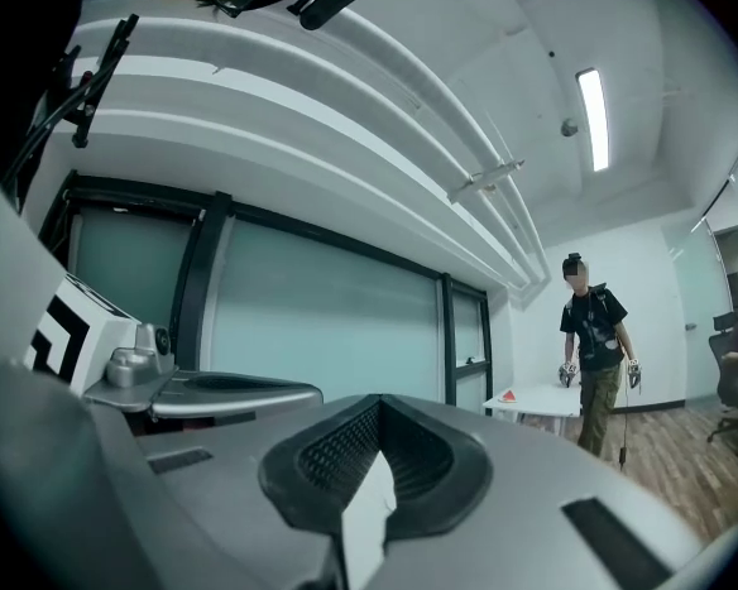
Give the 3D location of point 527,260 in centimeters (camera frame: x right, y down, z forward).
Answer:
(172.6, -39.2, 171.2)

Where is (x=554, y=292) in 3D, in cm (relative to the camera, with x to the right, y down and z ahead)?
(272.8, -6.7, 214.5)

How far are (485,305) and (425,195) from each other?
1655 mm

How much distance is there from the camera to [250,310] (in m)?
0.786

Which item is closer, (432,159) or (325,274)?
(432,159)

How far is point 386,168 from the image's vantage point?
0.879 metres

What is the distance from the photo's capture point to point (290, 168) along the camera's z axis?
66.0 cm

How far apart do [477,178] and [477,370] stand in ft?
6.294

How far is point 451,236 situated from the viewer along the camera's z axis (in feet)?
4.473

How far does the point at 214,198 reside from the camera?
677 millimetres

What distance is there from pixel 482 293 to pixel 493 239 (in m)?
0.713

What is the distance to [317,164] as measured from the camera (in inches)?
29.48

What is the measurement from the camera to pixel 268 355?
2.608 ft

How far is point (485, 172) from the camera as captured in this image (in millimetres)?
791

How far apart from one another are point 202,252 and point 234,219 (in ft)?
0.797

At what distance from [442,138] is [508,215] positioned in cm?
171.0

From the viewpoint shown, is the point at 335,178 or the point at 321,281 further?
the point at 321,281

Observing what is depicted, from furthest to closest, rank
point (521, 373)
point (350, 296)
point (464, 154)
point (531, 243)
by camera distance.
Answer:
1. point (521, 373)
2. point (464, 154)
3. point (531, 243)
4. point (350, 296)

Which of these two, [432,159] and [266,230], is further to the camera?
[266,230]

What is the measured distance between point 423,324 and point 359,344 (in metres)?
0.618

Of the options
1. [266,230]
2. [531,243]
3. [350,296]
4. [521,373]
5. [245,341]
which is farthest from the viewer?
[521,373]

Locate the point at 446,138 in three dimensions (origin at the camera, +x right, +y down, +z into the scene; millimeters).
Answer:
(764, -1596, 1552)

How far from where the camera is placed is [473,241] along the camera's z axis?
4.760 feet
